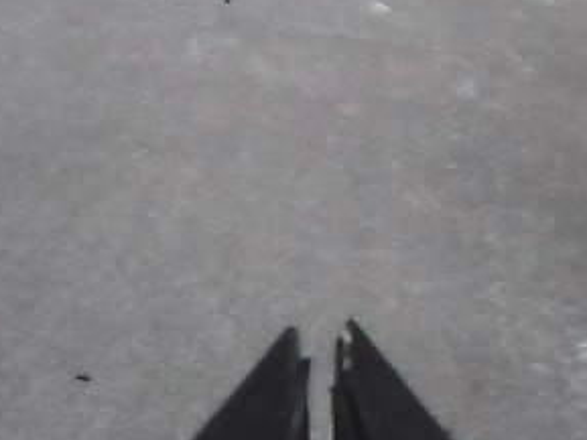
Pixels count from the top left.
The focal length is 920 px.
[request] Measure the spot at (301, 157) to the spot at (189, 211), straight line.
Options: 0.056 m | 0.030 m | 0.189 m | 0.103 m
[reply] 0.056 m
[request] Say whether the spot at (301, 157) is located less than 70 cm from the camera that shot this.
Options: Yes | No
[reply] Yes
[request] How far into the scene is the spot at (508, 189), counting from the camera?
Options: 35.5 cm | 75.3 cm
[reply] 35.5 cm
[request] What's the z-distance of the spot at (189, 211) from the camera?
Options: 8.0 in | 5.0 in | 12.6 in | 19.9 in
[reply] 12.6 in
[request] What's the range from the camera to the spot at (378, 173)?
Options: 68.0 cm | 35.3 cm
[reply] 35.3 cm
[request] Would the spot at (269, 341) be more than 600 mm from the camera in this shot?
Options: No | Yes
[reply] No
